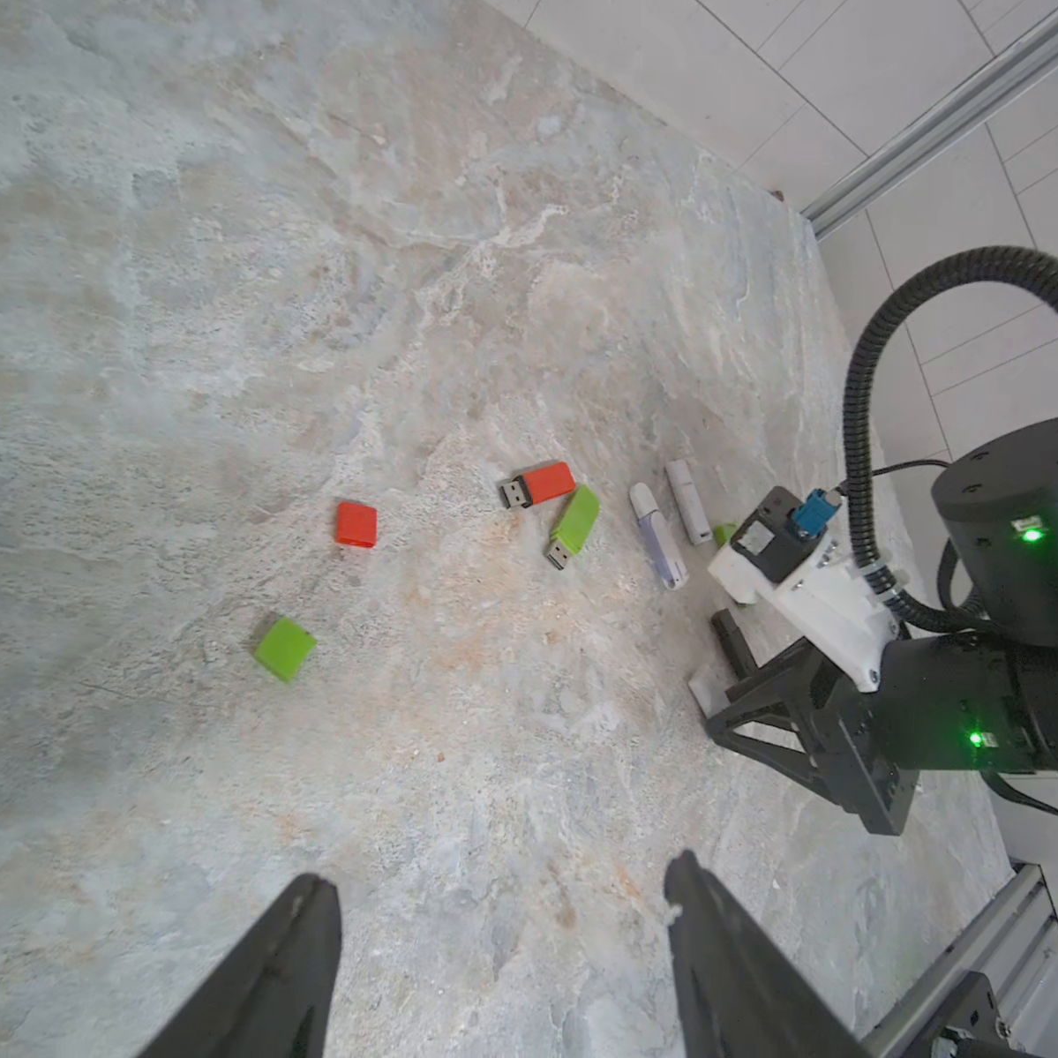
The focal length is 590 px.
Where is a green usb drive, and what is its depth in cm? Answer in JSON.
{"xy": [576, 522], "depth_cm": 33.0}
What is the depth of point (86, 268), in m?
0.219
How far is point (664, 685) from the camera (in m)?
0.345
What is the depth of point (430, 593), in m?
0.269
